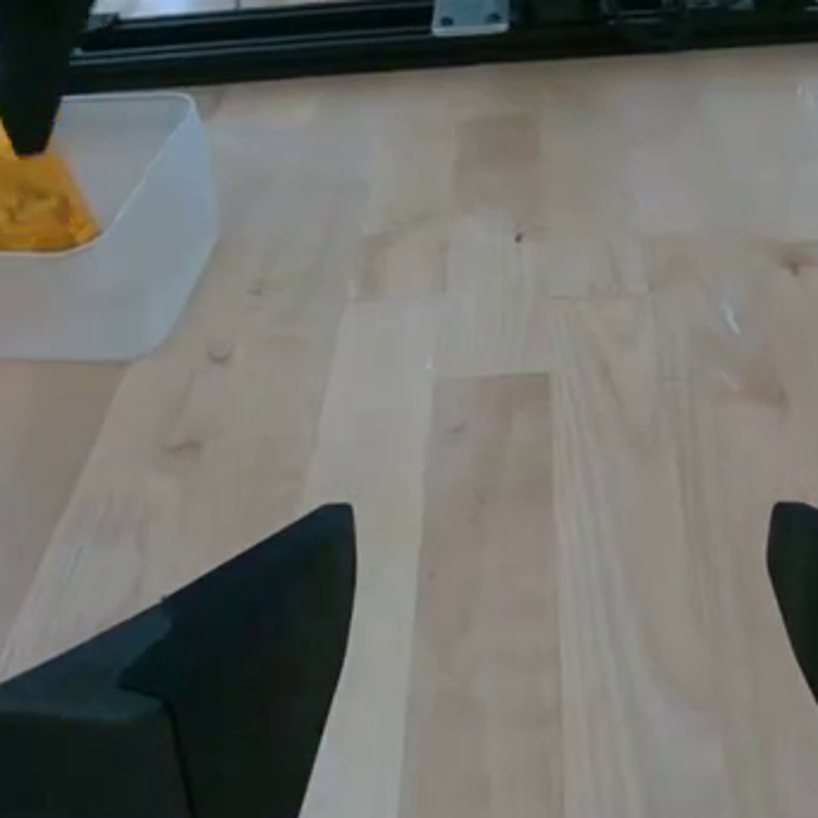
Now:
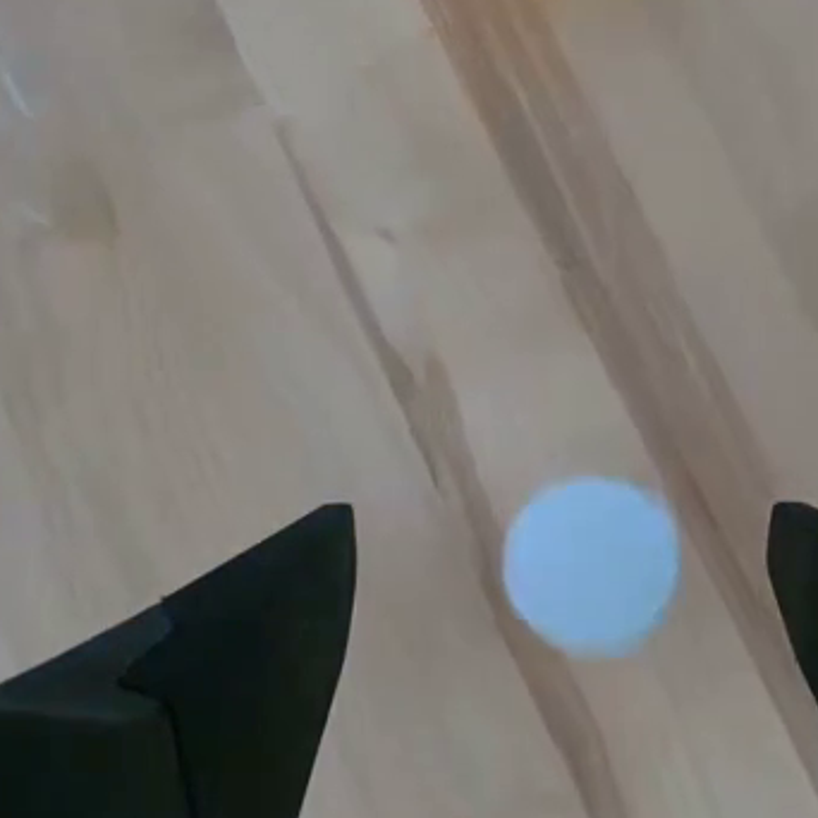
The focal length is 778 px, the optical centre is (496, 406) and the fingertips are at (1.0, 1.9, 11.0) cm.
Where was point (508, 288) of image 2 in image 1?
out of view
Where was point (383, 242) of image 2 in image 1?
out of view
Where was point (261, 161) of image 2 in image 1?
out of view
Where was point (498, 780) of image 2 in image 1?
out of view
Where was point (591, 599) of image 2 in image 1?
out of view
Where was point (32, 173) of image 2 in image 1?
[732, 360]
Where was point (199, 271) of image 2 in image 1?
out of view
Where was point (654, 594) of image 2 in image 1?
out of view
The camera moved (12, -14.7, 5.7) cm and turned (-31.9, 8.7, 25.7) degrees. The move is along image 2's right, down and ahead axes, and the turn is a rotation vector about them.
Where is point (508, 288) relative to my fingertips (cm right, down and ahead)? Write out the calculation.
Match in image 1: out of view, so can't triangulate
Estimated depth ≈ 18.2 cm
Right of the camera = (x − centre x) × depth / focal length = (508 − 496) × 18.2 / 778 = 0.3 cm
Down from the camera = (y − centre y) × depth / focal length = (288 − 406) × 18.2 / 778 = -2.8 cm
From the fingertips = (right, down, depth) − fingertips = (0.3, -2.8, 18.2) − (1.0, 1.9, 11.0) = (-0.7, -4.7, 7.2) cm
Is that point where the fingertips would close? no
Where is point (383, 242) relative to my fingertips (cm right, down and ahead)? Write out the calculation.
Match in image 1: out of view, so can't triangulate
Estimated depth ≈ 18.7 cm
Right of the camera = (x − centre x) × depth / focal length = (383 − 496) × 18.7 / 778 = -2.7 cm
Down from the camera = (y − centre y) × depth / focal length = (242 − 406) × 18.7 / 778 = -3.9 cm
From the fingertips = (right, down, depth) − fingertips = (-2.7, -3.9, 18.7) − (1.0, 1.9, 11.0) = (-3.7, -5.8, 7.7) cm
Is that point where the fingertips would close? no
